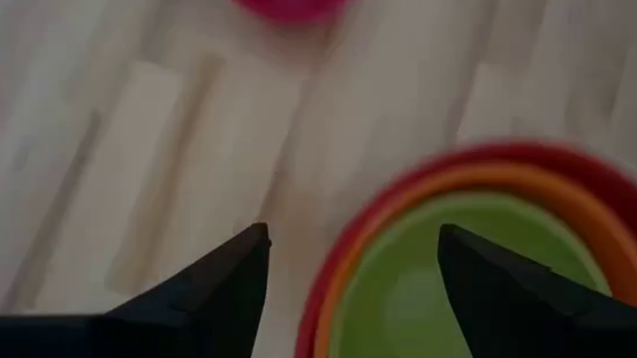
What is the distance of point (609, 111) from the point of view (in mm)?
340

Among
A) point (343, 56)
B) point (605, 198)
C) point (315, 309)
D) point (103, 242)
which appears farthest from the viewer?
point (343, 56)

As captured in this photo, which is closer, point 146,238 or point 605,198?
point 605,198

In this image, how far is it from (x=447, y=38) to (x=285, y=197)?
201 millimetres

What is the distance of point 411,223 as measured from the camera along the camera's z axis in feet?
0.777

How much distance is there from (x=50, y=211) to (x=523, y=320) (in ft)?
1.061

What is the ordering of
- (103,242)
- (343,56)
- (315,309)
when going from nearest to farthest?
(315,309)
(103,242)
(343,56)

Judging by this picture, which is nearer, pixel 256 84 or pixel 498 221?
pixel 498 221

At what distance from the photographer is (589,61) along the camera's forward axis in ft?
1.122

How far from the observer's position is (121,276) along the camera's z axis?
0.938 ft

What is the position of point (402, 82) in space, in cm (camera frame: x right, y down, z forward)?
(7.3, -8.4, 32.0)

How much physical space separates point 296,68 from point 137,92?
128 mm

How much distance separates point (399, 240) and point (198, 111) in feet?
0.609

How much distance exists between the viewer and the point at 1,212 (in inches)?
11.05

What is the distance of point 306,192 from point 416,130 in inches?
4.26

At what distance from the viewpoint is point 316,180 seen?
0.307 metres

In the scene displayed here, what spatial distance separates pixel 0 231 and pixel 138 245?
0.099m

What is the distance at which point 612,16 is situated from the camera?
349mm

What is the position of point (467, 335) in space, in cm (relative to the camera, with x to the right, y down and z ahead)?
(3.7, 3.9, 9.1)

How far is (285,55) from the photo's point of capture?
0.311 meters

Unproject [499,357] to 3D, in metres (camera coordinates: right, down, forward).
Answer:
(0.038, 0.037, 0.077)

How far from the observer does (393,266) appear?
9.71 inches
